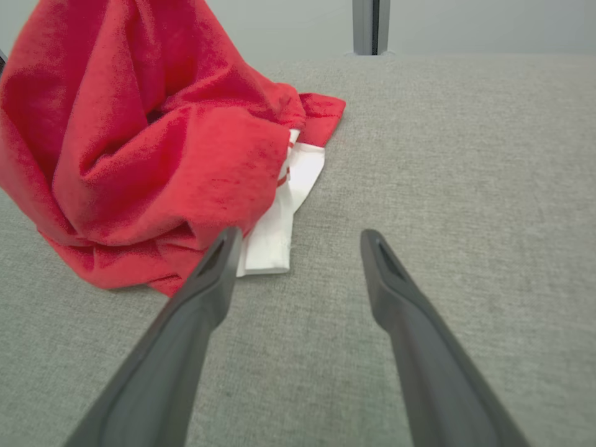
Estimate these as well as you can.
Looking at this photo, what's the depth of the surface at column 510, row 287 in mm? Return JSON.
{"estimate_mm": 129}

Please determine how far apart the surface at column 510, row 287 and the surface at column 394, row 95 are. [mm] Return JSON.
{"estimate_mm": 168}

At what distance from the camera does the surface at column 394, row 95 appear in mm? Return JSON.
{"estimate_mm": 236}

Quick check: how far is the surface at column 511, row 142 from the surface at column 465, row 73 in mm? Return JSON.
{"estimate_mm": 103}

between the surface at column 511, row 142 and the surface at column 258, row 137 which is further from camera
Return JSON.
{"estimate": "surface at column 511, row 142"}

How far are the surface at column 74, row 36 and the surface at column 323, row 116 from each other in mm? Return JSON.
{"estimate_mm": 145}

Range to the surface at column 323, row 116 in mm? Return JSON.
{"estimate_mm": 216}

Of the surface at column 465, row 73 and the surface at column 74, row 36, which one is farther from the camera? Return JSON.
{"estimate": "surface at column 465, row 73"}

